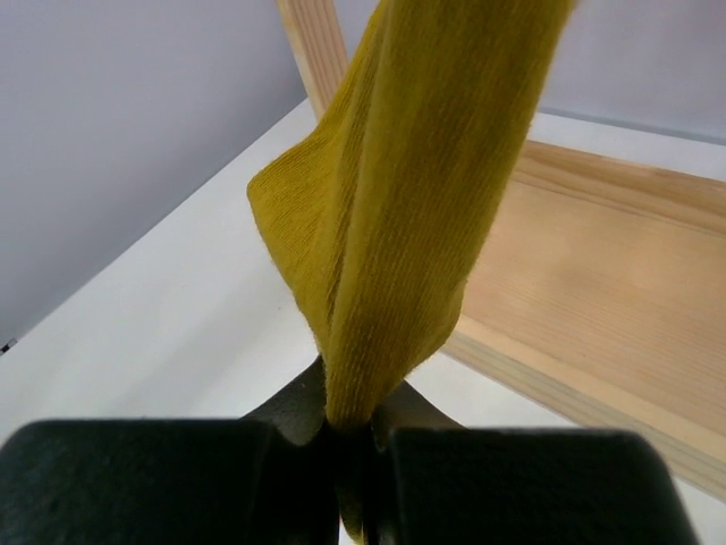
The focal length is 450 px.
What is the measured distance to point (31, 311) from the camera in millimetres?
596

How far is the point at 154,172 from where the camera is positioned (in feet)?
2.16

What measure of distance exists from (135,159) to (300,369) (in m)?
0.43

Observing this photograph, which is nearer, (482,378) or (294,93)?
(482,378)

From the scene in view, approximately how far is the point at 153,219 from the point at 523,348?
56.3 centimetres

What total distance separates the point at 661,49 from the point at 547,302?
31.2 centimetres

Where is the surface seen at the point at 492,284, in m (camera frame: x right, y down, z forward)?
(0.122, 0.008, 0.416)

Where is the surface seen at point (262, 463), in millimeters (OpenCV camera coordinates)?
(-8, 14, 34)

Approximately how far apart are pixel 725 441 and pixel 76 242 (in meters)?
0.72

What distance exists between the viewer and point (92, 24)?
0.53m

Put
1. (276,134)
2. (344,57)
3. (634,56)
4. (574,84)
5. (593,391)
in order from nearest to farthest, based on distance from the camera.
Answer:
(593,391) < (344,57) < (634,56) < (574,84) < (276,134)

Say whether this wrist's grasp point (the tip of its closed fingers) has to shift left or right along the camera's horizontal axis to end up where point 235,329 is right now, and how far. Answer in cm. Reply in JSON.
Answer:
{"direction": "left", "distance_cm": 12.9}

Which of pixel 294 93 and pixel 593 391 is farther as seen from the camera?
pixel 294 93

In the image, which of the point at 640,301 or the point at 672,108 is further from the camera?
the point at 672,108

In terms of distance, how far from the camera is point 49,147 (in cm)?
54.5

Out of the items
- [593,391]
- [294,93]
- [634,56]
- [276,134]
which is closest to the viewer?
[593,391]

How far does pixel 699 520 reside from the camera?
27.4cm

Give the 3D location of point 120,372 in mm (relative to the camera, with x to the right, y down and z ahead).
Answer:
(-254, 101, 463)

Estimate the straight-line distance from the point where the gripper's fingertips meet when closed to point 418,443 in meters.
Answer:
0.12

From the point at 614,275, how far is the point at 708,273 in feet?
0.24

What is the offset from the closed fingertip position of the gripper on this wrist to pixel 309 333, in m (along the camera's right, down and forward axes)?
(-0.049, 0.036, 0.287)

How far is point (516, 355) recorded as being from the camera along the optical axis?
1.043 feet

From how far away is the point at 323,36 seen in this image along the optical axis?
373 mm

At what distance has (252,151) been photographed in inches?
26.54

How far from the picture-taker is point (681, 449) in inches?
10.47

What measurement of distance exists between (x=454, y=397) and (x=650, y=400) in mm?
142

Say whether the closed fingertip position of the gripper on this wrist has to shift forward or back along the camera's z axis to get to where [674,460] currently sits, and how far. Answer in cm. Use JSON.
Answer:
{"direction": "forward", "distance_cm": 13.0}
